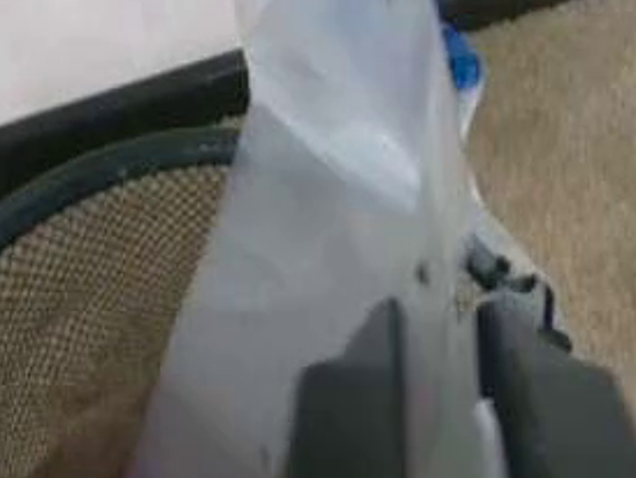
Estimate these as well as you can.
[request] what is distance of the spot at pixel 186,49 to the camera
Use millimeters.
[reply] 485 mm
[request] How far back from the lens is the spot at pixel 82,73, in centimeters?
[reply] 45.8 cm
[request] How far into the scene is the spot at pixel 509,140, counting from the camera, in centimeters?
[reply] 60.3 cm
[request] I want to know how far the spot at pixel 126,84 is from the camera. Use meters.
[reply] 0.483 m
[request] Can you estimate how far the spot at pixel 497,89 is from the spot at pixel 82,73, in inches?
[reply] 12.8 in
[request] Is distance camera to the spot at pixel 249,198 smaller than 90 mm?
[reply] no
